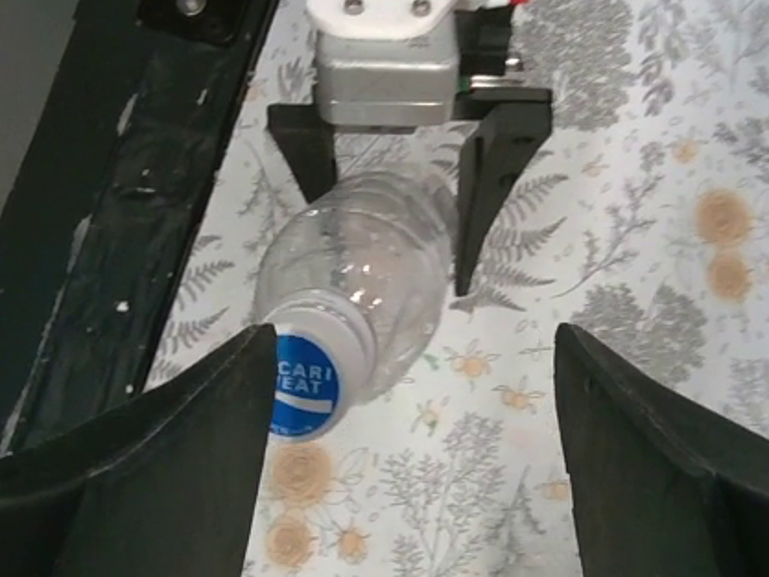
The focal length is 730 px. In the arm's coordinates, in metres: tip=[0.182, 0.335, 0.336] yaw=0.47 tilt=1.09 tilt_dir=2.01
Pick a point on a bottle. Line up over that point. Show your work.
Bottle: pixel (353, 279)
Spot straight below the gripper: (389, 387)
Error right in the picture ~ -0.014 m
Error up in the picture ~ 0.022 m
Picture right, in the arm's axes = (cos(yaw), sin(yaw)) = (cos(0.47), sin(0.47)) = (0.892, 0.453)
Picture up, in the arm's axes = (-sin(yaw), cos(yaw)) = (-0.453, 0.892)
Move = error right * picture right + error up * picture up = -0.014 * (0.892, 0.453) + 0.022 * (-0.453, 0.892) = (-0.022, 0.013) m
New position = tip + move = (0.182, 0.335) + (-0.022, 0.013) = (0.160, 0.348) m
Distance to move = sqrt((-0.022)**2 + 0.013**2) = 0.026 m
Lined up already (within 0.02 m)? 0.026 >= 0.02, so no
